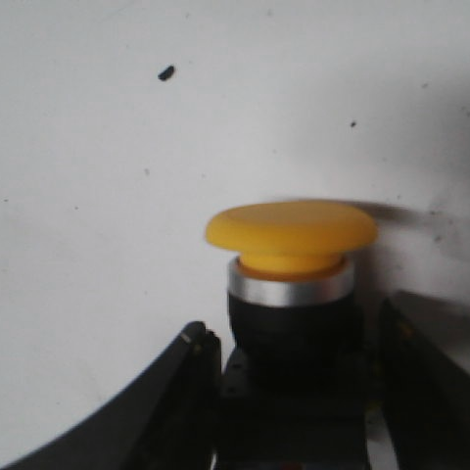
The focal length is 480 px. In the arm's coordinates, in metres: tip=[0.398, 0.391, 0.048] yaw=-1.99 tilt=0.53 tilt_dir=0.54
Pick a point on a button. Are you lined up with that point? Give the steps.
Button: pixel (291, 235)
Spot straight below the gripper: (300, 356)
Offset right in the picture: about 0.005 m
Offset up in the picture: about 0.031 m
Picture right, in the arm's axes = (cos(yaw), sin(yaw)) = (cos(-1.99), sin(-1.99)) = (-0.407, -0.913)
Picture up, in the arm's axes = (-sin(yaw), cos(yaw)) = (0.913, -0.407)
Move = offset right * picture right + offset up * picture up = 0.005 * (-0.407, -0.913) + 0.031 * (0.913, -0.407) = (0.026, -0.017) m
Target = tip + move = (0.398, 0.391) + (0.026, -0.017) = (0.424, 0.374) m
Length of the move = sqrt(0.026^2 + (-0.017)^2) = 0.031 m
Lined up (within 0.02 m)? 0.031 >= 0.02, so no
